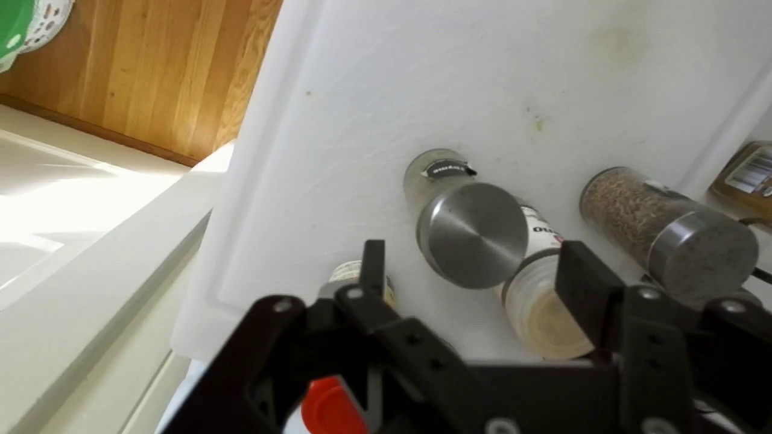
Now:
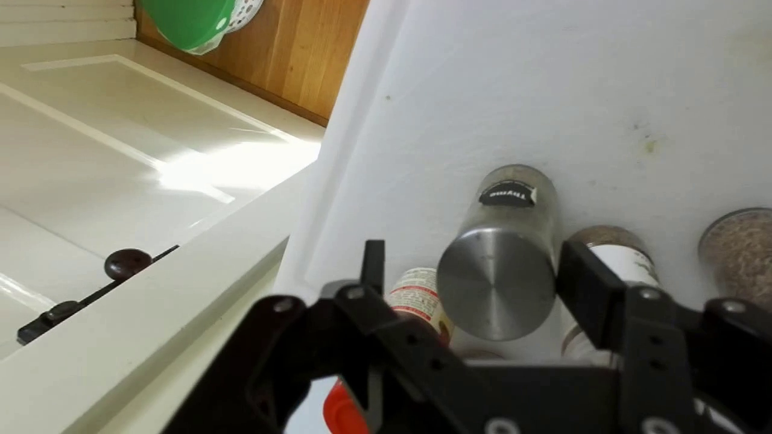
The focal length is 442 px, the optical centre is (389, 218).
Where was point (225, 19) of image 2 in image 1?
[19, 36]
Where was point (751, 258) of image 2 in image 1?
[625, 201]
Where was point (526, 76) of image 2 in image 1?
[439, 69]
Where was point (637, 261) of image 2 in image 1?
[546, 219]
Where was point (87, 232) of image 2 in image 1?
out of view
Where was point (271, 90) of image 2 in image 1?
[87, 119]
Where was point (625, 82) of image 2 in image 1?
[517, 72]
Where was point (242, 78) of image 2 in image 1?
[44, 107]
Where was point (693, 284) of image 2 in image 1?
[582, 236]
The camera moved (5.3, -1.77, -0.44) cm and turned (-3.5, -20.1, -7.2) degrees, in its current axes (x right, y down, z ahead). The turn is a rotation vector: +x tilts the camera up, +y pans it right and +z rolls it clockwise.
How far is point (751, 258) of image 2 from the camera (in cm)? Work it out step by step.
Same point in image 1: (625, 201)
Lens distortion: small
With the camera's turn undone = (625, 201) rotated by (3.5, 20.1, 7.2) degrees = (886, 215)
Parallax in x = 886 - 751 = 135 px
Pixels from centre = 886 - 389 = 497 px
Depth = (focal length * move right - pixels from centre * move ahead) / parallax = (442 * 5.3 - 497 * (-0.44)) / 135 = (2342.6 - (-218.68)) / 135 = 2561.28 / 135 = 19.0 cm
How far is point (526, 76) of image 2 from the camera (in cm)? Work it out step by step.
Same point in image 1: (439, 69)
Lens distortion: small
With the camera's turn undone = (439, 69) rotated by (3.5, 20.1, 7.2) degrees = (637, 37)
Parallax in x = 637 - 526 = 111 px
Pixels from centre = 637 - 389 = 248 px
Depth = (focal length * move right - pixels from centre * move ahead) / parallax = (442 * 5.3 - 248 * (-0.44)) / 111 = (2342.6 - (-109.12)) / 111 = 2451.72 / 111 = 22.1 cm
